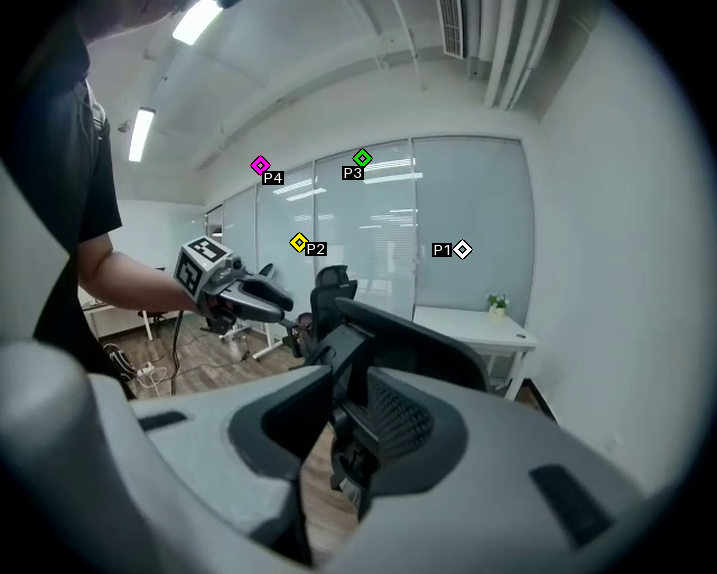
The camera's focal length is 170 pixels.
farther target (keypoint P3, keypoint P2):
keypoint P2
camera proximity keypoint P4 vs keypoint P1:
keypoint P1
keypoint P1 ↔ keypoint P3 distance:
132 centimeters
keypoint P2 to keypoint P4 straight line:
143 centimeters
